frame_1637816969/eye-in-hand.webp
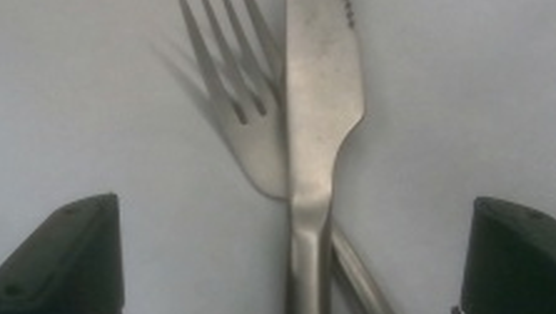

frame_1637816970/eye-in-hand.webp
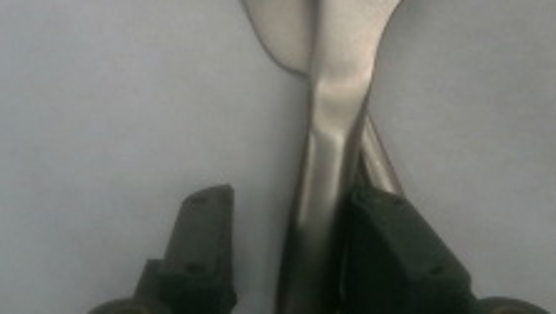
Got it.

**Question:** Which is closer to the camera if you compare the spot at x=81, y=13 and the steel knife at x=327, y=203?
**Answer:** the steel knife at x=327, y=203

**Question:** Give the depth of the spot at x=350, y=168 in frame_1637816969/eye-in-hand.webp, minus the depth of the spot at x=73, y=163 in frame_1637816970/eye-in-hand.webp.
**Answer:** 42mm

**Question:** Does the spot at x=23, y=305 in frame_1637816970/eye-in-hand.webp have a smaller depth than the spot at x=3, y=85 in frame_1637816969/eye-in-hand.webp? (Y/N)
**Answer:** Y

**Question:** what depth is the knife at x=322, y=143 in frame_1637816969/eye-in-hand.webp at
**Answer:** approx. 143mm

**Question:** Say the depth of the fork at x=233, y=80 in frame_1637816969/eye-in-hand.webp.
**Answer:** approx. 158mm

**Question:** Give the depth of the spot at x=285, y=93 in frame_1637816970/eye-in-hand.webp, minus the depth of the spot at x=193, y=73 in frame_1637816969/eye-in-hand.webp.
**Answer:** -50mm

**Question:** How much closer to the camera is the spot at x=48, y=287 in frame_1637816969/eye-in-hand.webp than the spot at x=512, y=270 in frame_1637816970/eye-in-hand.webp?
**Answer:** 45mm

